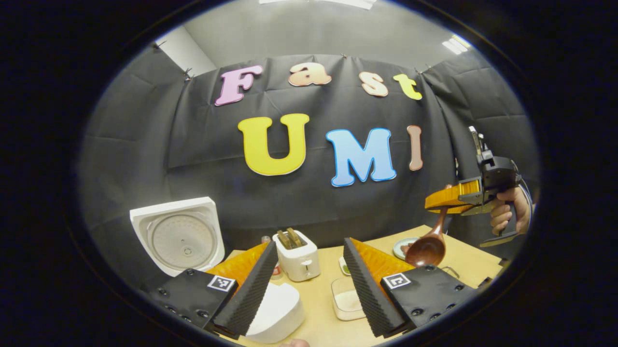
Question: From where the camera sits, does the white toaster at 295,252 lie nearer than the spot at pixel 416,194? (Y/N)
Answer: Y

Question: Estimate depth: the spot at pixel 423,228.
Answer: around 73.1 cm

Question: I'd like the distance from the camera to the spot at pixel 409,175.
Answer: around 79.3 cm

Question: How far back from the lens is the spot at pixel 226,254?
Answer: around 73.1 cm

Question: What distance is the spot at pixel 403,220 from the camera at?
Answer: around 81.2 cm

